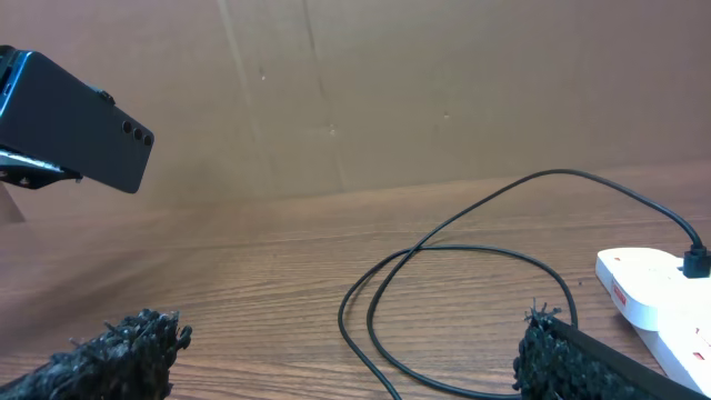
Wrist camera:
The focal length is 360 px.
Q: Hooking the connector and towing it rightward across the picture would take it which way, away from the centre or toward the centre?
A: away from the centre
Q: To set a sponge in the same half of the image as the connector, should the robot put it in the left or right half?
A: right
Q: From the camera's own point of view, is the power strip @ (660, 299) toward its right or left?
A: right
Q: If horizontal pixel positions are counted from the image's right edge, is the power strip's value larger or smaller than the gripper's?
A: smaller
